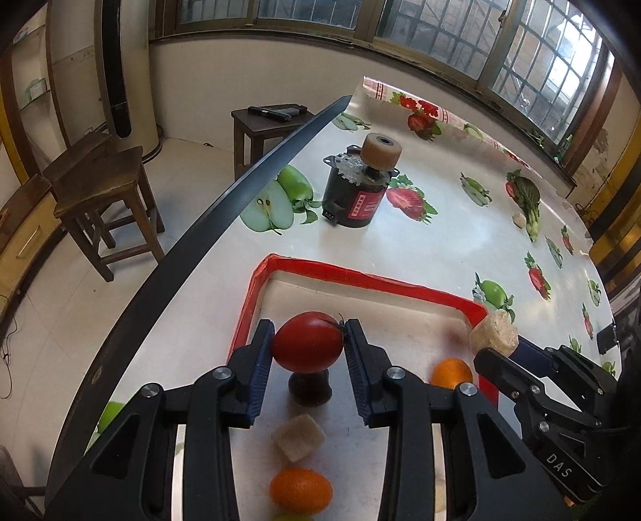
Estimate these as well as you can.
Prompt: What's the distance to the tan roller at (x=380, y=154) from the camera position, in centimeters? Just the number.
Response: 18.3

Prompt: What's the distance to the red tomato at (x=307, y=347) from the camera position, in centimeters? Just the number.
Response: 10.5

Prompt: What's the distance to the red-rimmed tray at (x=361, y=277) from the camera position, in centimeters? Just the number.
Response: 17.7

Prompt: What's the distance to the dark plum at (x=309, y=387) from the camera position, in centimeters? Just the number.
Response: 13.2

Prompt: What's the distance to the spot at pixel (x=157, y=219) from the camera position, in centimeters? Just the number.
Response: 100.3

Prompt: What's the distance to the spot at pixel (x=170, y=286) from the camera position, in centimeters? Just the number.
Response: 16.0

